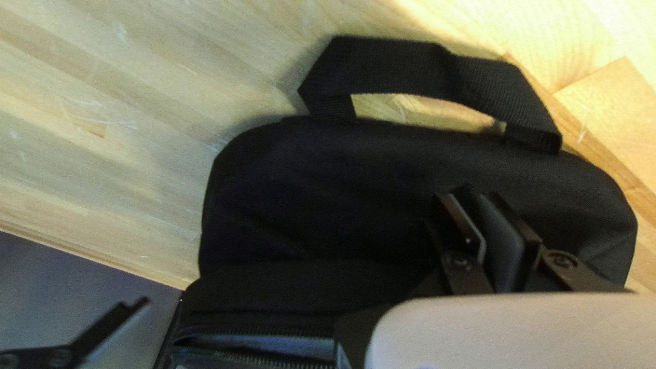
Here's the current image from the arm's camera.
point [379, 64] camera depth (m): 0.155
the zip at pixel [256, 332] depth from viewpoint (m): 0.144
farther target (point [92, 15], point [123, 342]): point [123, 342]
